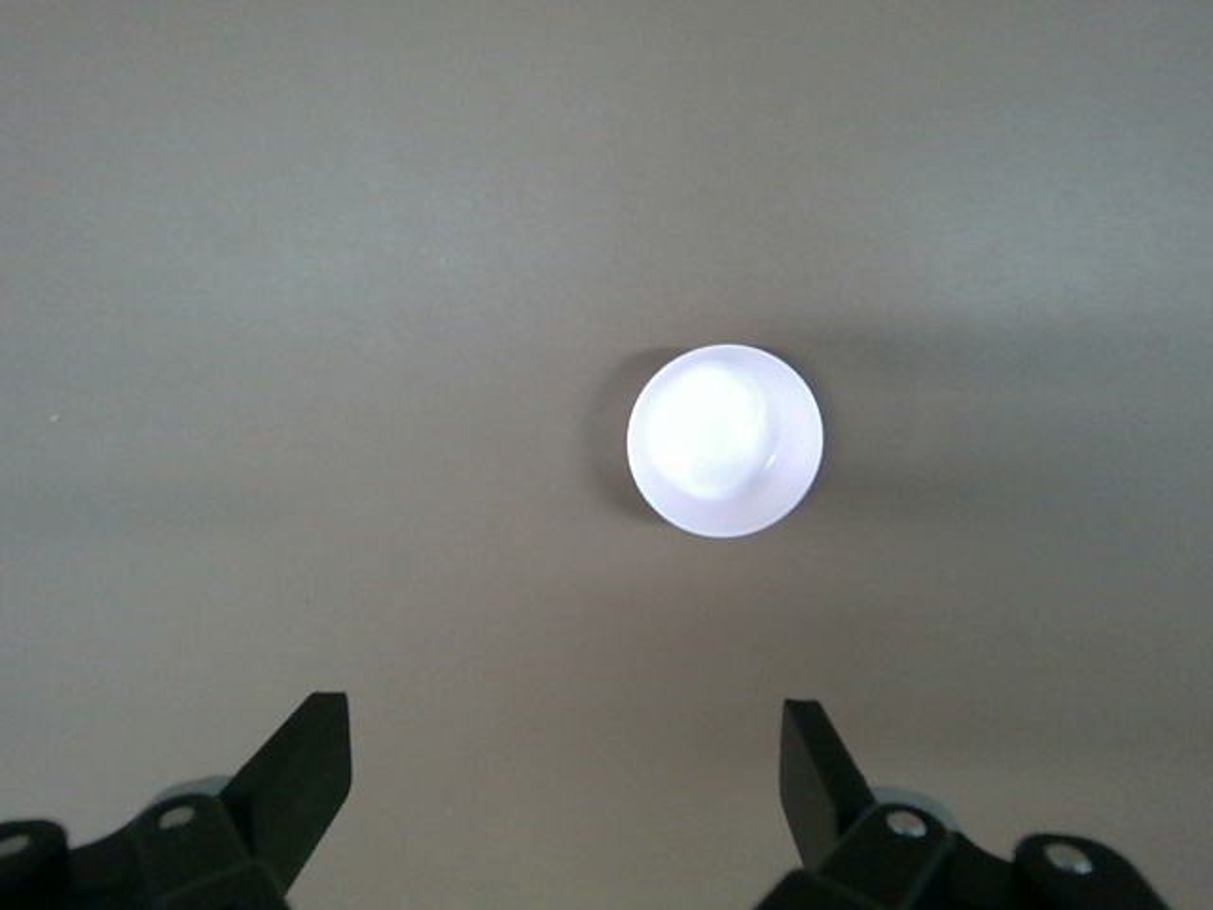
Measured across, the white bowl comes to 4.8 inches.
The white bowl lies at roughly 19.2 inches from the camera.
